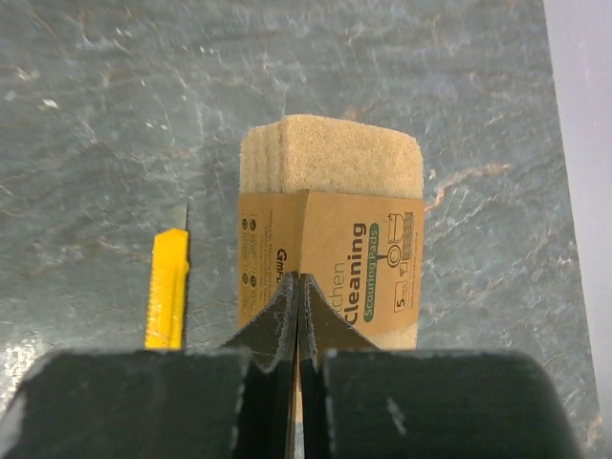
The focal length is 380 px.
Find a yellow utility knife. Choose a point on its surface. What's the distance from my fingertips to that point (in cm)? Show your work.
Where the fingertips would meet: pixel (299, 282), depth ≈ 14.9 cm
Yellow utility knife: pixel (170, 246), depth ≈ 26.1 cm
Forward = object depth - fingertip depth = 26.1 - 14.9 = 11.2 cm
Right of the fingertips ≈ -9.1 cm
Down from the fingertips ≈ -1.0 cm
Total distance = sqrt(forward^2 + right^2 + down^2) = sqrt(11.2^2 + (-9.1)^2 + (-1.0)^2) = 14.5 cm
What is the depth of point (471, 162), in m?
0.374
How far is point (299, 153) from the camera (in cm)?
16.2
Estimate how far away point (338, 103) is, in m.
0.332
